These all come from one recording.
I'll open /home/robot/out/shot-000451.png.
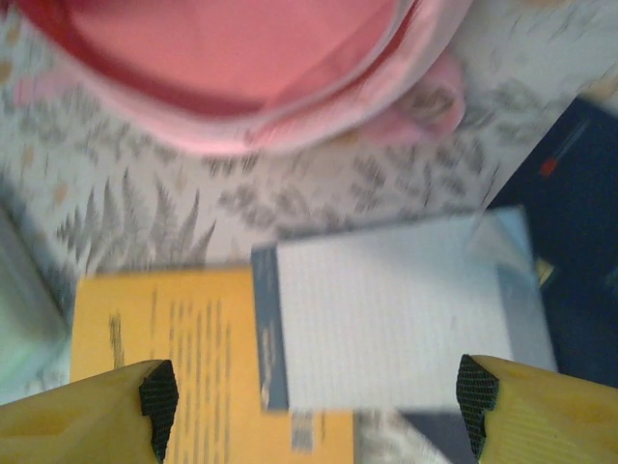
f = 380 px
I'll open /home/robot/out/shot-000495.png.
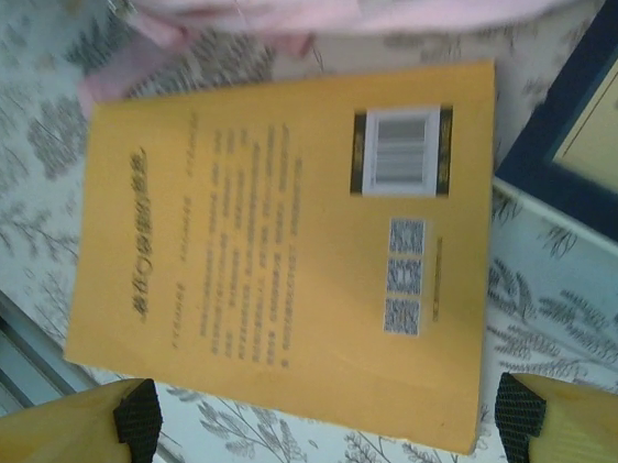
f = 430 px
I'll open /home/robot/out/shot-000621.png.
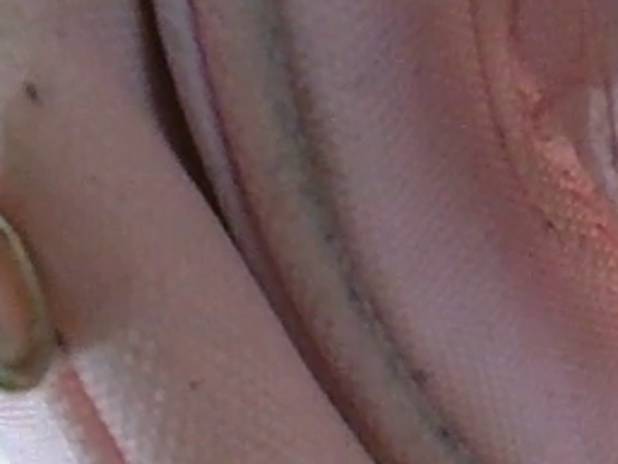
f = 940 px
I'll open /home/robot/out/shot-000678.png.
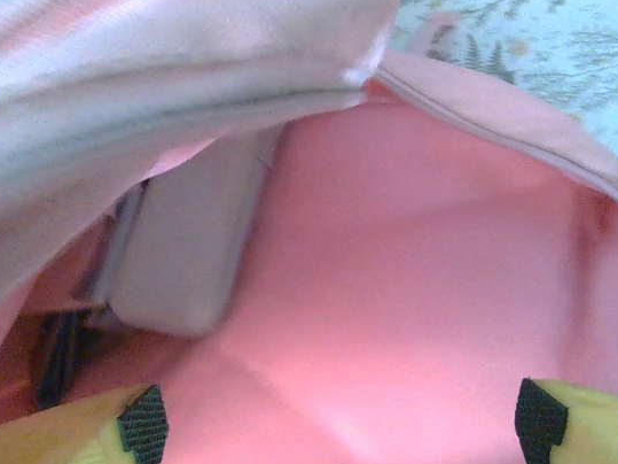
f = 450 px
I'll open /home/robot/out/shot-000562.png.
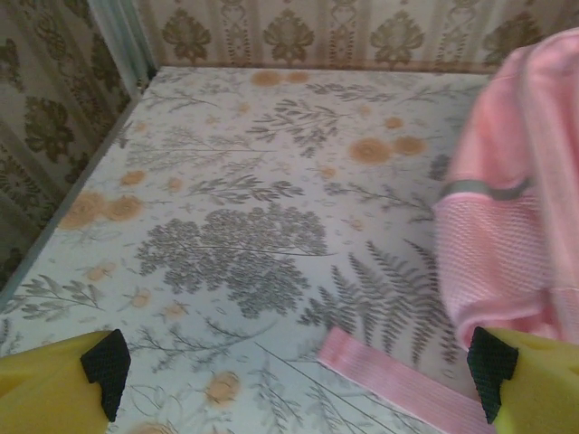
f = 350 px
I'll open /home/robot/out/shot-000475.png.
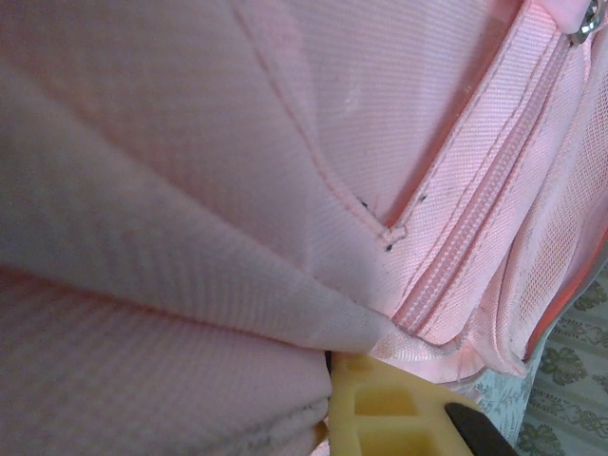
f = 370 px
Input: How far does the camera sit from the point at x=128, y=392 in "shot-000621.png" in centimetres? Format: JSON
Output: {"result_cm": 7}
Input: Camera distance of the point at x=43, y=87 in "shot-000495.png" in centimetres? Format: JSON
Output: {"result_cm": 28}
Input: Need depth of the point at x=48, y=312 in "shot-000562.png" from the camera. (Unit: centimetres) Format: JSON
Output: {"result_cm": 26}
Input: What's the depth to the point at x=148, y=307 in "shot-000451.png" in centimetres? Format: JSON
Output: {"result_cm": 26}
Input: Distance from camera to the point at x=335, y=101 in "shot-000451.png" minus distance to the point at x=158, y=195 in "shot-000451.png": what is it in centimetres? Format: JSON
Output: {"result_cm": -9}
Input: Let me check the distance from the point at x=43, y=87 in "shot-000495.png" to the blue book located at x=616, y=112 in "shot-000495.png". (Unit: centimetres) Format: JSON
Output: {"result_cm": 31}
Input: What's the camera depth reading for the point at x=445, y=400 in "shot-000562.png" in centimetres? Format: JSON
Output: {"result_cm": 21}
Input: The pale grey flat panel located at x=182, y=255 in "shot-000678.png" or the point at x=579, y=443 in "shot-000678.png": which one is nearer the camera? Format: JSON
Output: {"result": "point at x=579, y=443 in \"shot-000678.png\""}
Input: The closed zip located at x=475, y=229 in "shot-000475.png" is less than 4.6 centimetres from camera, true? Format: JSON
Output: {"result": false}
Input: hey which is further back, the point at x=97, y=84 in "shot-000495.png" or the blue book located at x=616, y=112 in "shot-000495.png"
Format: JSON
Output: {"result": "point at x=97, y=84 in \"shot-000495.png\""}
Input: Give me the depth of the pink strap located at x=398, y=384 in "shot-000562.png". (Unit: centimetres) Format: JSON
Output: {"result_cm": 22}
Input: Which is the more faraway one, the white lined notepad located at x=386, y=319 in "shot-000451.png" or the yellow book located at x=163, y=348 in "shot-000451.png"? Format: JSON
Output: {"result": "yellow book"}
